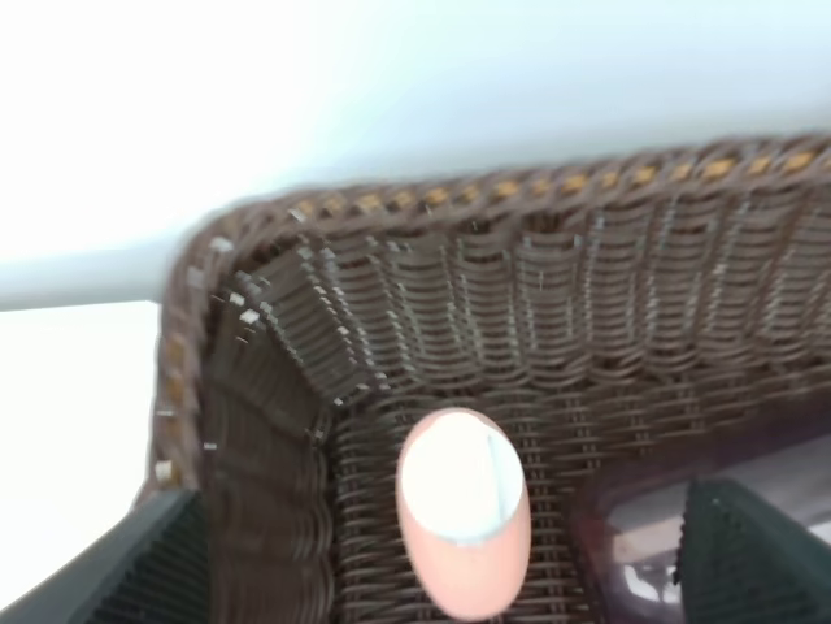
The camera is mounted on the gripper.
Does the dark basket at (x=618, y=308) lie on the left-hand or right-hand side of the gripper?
right
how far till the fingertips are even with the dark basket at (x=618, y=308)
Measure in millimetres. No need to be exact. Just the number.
151
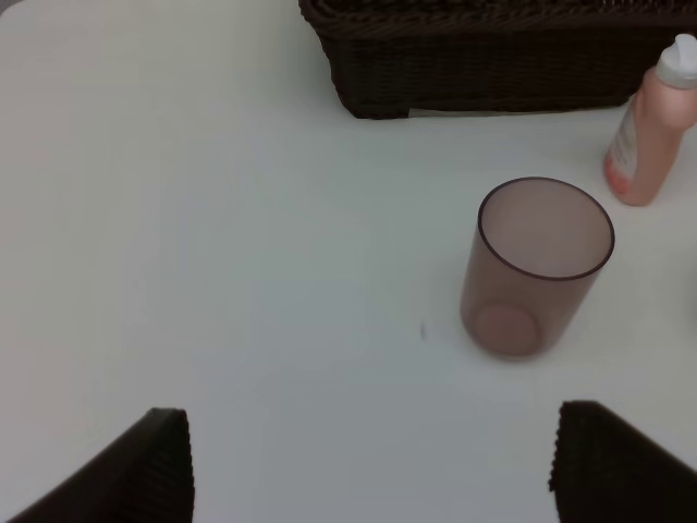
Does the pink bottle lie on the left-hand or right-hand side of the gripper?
right
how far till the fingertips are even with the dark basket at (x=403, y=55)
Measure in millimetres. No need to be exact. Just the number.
387
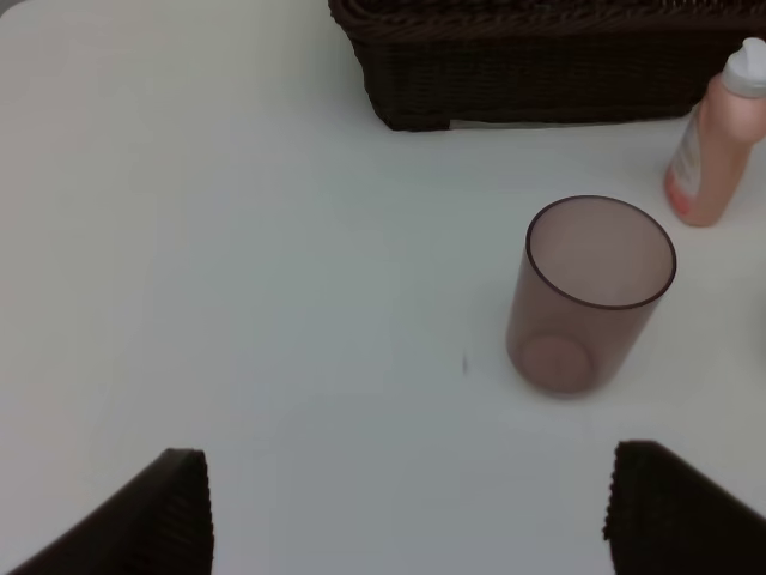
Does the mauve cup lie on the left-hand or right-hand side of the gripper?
right
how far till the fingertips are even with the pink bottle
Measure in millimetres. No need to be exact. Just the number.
320
